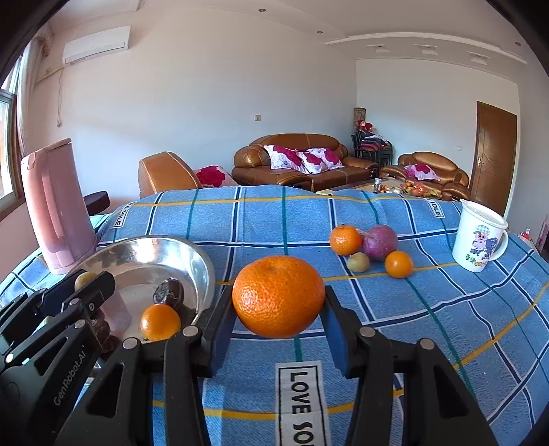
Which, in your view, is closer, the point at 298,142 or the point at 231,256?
the point at 231,256

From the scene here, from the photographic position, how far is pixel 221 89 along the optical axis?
6.779 ft

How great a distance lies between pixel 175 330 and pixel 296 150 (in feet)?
8.415

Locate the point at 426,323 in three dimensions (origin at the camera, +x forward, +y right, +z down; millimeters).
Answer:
(169, 160, 93)

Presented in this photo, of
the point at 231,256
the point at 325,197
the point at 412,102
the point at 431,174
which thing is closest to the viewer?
the point at 231,256

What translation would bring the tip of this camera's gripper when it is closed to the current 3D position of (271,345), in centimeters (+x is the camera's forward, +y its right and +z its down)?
(3.9, -0.6, 6.0)

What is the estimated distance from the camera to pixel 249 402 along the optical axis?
0.388 feet

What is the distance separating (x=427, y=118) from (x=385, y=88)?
1.039m

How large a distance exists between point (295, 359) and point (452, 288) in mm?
232

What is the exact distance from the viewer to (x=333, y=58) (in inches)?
111.76

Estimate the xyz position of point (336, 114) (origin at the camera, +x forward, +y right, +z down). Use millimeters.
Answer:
(3388, 1120, -2290)

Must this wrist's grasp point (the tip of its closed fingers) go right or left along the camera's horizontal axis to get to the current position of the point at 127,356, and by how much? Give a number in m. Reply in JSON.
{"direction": "left", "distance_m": 0.056}

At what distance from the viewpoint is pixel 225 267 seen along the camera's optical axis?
0.270 m

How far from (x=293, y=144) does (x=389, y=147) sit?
6.923 feet

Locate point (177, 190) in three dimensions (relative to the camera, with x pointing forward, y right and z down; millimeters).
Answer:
(365, -190, -87)

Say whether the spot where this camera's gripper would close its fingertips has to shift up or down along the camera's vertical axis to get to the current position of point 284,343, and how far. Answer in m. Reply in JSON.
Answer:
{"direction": "down", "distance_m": 0.058}

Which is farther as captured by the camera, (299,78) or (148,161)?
(299,78)

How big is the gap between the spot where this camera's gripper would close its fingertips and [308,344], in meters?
0.076

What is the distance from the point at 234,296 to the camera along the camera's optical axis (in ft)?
0.329

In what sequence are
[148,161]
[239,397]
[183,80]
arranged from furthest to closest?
[183,80] > [148,161] > [239,397]

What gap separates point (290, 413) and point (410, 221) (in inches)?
13.81

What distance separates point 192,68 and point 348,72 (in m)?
3.183

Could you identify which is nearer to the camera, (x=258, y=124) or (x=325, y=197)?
(x=325, y=197)

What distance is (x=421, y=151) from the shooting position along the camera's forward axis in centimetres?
298.2

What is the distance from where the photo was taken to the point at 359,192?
36.7 cm

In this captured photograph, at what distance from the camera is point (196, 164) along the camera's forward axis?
7.460ft

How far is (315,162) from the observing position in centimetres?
248.3
